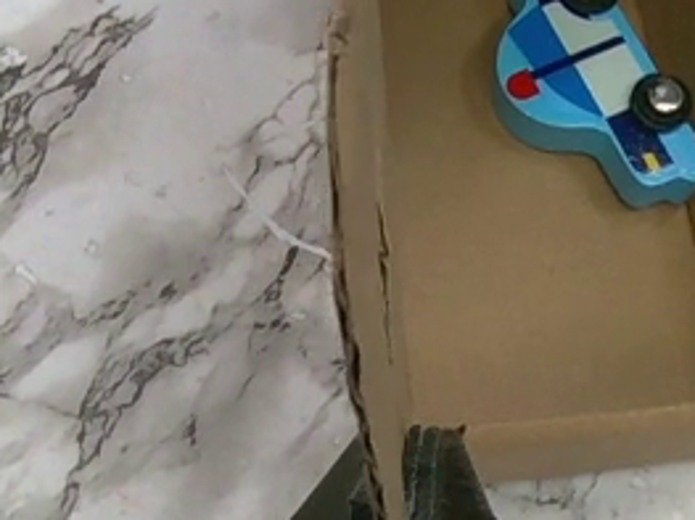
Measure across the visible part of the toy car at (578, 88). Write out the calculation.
Actual size: about 4.3 cm
Edge pixels: (510, 129), (644, 50)
Apparent size = sqrt((644 - 510)^2 + (129 - 50)^2) = 156 px
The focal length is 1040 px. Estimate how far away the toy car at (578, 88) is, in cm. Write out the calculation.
Depth = focal length * actual size / apparent size = 1040 * 4.3 / 156 = 28.7 cm
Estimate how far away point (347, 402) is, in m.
0.264
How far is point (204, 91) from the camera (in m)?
0.278
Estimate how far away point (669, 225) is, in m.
0.284
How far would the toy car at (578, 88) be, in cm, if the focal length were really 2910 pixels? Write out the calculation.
Depth = focal length * actual size / apparent size = 2910 * 4.3 / 156 = 80.2 cm
